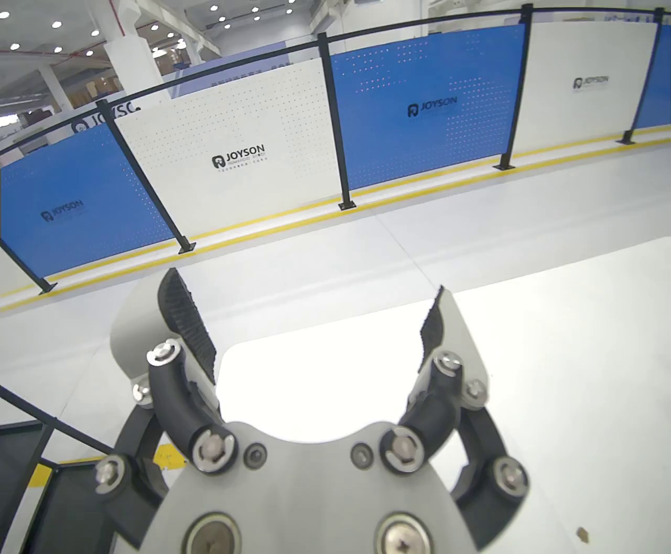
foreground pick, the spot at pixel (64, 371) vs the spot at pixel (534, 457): spot at pixel (534, 457)
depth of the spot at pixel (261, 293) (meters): 1.59
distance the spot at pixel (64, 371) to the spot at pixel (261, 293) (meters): 1.31
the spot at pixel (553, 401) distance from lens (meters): 0.30
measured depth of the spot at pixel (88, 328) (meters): 1.67
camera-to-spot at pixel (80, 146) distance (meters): 1.58
